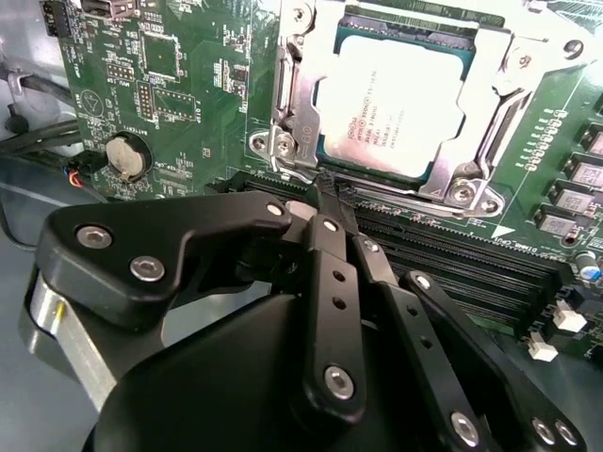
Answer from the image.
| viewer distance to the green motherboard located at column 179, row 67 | 14.9 centimetres |
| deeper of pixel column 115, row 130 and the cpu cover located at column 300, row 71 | pixel column 115, row 130 |
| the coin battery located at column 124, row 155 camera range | 17.6 centimetres |
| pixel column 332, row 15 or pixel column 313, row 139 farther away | pixel column 313, row 139 |
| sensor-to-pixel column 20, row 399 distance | 13.0 centimetres |
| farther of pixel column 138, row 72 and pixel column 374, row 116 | pixel column 138, row 72 |
